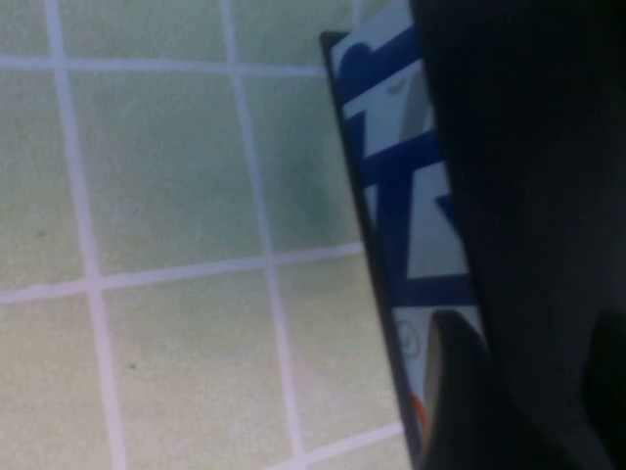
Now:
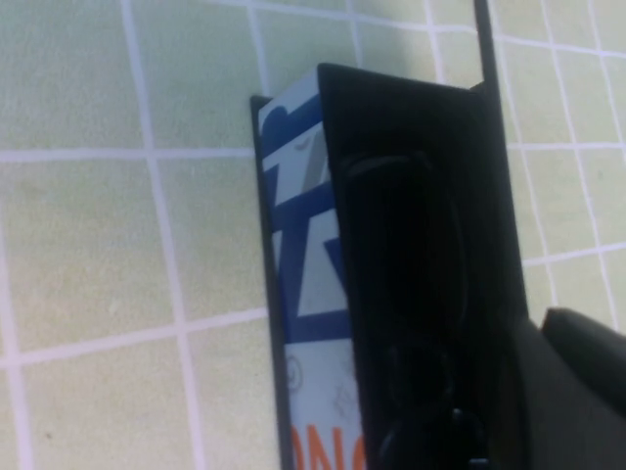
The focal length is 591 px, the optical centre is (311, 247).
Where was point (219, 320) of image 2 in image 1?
[308, 253]
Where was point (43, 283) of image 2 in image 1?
[125, 203]
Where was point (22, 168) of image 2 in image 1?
[100, 78]
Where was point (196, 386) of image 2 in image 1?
[285, 322]
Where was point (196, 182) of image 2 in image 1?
[282, 102]
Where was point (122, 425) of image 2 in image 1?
[210, 360]
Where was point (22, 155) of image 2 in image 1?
[100, 63]
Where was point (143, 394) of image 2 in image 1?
[230, 327]
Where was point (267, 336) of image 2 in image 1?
[359, 273]
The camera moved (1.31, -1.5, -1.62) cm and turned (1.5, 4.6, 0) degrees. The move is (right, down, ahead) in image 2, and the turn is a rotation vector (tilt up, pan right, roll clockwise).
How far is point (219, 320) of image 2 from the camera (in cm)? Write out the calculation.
In image 1: (308, 253)
Lens distortion: small
Without the rotation = (308, 253) rotated by (-1.5, -4.6, 0) degrees = (260, 269)
Disparity in y = 269 - 320 = -51 px
Pixels from centre = 269 - 247 = 22 px
Depth = (focal length × move down - pixels from centre × move ahead) / disparity = (591 × (-1.5) - 22 × (-1.62)) / (-51) = (-886.5 - (-35.64)) / (-51) = -850.86 / (-51) = 16.7 cm
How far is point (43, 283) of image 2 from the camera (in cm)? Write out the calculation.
In image 1: (125, 203)
Lens distortion: small
Without the rotation = (125, 203) rotated by (-1.5, -4.6, 0) degrees = (72, 217)
Disparity in y = 217 - 283 = -66 px
Pixels from centre = 217 - 247 = -30 px
Depth = (focal length × move down - pixels from centre × move ahead) / disparity = (591 × (-1.5) - (-30) × (-1.62)) / (-66) = (-886.5 - 48.6) / (-66) = -935.1 / (-66) = 14.2 cm
